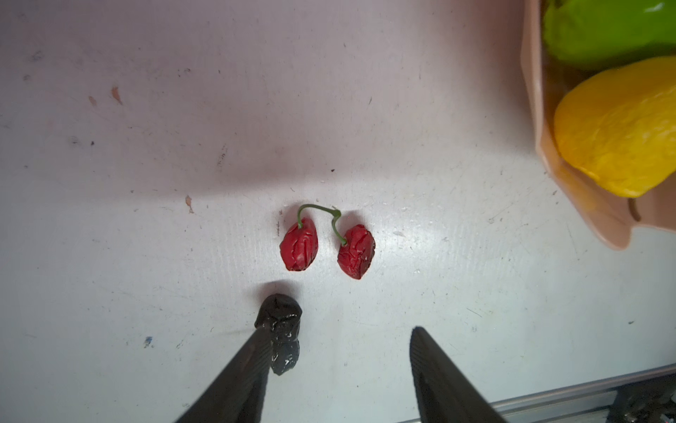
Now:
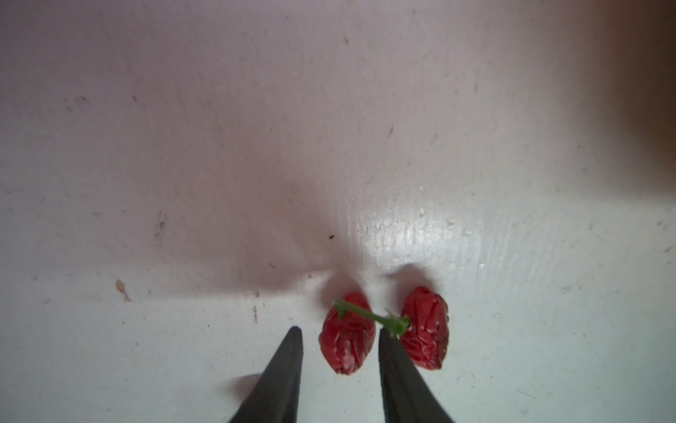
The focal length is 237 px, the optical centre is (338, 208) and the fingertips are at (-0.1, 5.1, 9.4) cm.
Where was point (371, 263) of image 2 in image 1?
[358, 192]
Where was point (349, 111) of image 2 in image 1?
[345, 86]
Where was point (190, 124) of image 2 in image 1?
[250, 89]
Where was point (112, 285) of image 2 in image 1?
[182, 199]
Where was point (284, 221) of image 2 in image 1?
[302, 157]
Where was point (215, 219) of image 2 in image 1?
[258, 153]
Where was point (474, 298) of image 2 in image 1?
[429, 223]
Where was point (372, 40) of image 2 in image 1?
[359, 45]
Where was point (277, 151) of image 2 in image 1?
[301, 109]
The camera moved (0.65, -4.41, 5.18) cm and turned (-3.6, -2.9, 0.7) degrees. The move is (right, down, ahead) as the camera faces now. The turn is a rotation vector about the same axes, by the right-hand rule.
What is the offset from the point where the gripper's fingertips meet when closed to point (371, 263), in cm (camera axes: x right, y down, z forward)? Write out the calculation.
Same point in image 1: (358, 192)
Lens distortion: small
Corrected for the turn = (358, 192) rotated by (3.6, 2.9, -0.7) degrees = (370, 177)
Parallax in y = 177 - 263 = -86 px
Pixels from centre = 177 - 208 = -31 px
Depth = (focal length * move down - pixels from centre * move ahead) / parallax = (237 * (-4.41) - (-31) * 5.18) / (-86) = (-1045.17 - (-160.58)) / (-86) = -884.59 / (-86) = 10.3 cm
Right of the camera = (x - centre x) * depth / focal length = (371 - 338) * 10.3 / 237 = 1.4 cm
Down from the camera = (y - centre y) * depth / focal length = (263 - 208) * 10.3 / 237 = 2.4 cm
From the fingertips = (right, down, depth) - fingertips = (1.4, 2.4, 10.3) - (-0.1, 5.1, 9.4) = (1.5, -2.7, 0.9) cm
Between the fingers? no
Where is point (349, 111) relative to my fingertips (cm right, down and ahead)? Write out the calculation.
Same point in image 1: (345, 86)
Lens distortion: small, but non-square pixels can throw off triangulation
Depth by eye: about 8.3 cm
Right of the camera: about 0.4 cm
Down from the camera: about -3.2 cm
From the fingertips = (right, down, depth) - fingertips = (0.4, -3.2, 8.3) - (-0.1, 5.1, 9.4) = (0.5, -8.3, -1.1) cm
Between the fingers? no
